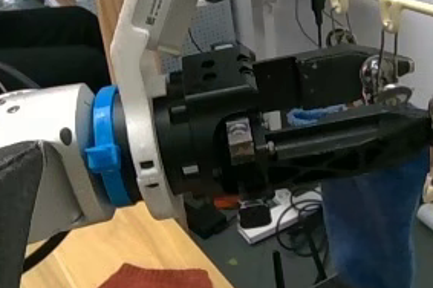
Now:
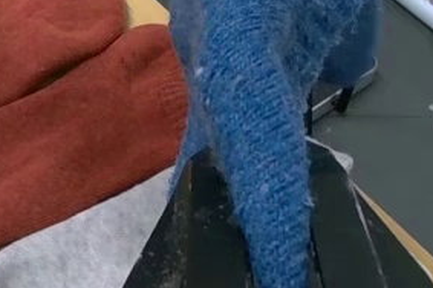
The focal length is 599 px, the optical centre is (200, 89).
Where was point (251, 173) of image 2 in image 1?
moved
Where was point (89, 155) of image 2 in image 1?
out of view
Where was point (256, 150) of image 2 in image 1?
moved
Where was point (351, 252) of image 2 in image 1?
on the gripper
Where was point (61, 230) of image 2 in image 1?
out of view
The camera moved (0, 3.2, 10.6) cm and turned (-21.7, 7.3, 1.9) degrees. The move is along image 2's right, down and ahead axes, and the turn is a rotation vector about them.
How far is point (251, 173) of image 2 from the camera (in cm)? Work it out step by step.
In image 1: it moved, so can't triangulate
Depth by eye ≈ 6.9 cm
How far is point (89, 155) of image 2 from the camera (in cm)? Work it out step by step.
In image 1: out of view, so can't triangulate
Depth by eye ≈ 27.9 cm
